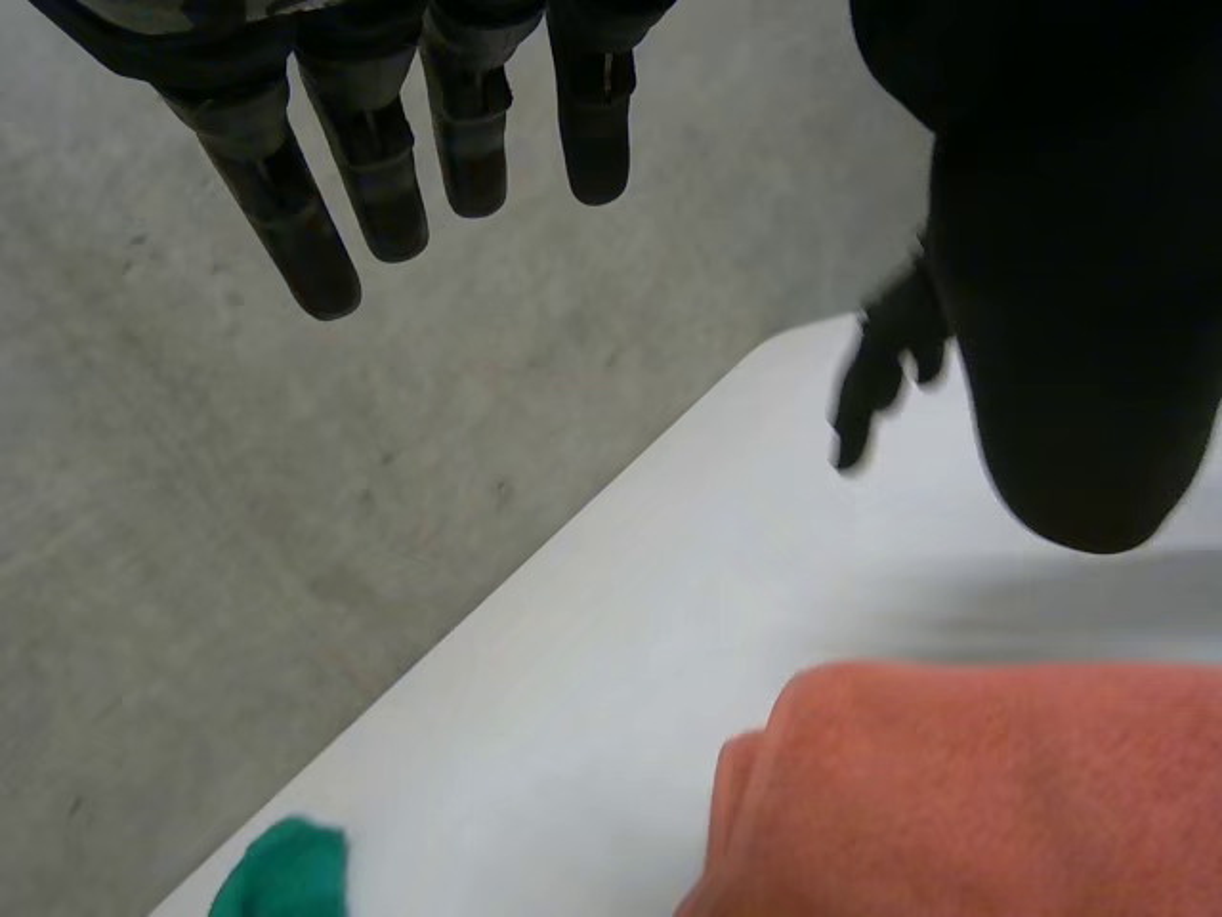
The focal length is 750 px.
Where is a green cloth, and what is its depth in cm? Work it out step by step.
Position in the image: (291, 874)
Edges: (235, 867), (346, 867)
Apparent size = 346 - 235 = 111 px
True size ~ 6.3 cm
Depth = focal length * true size / apparent size = 750 * 6.3 / 111 = 42.6 cm
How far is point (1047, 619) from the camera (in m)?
0.337
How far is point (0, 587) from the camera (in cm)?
53.1
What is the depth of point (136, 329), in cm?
58.9
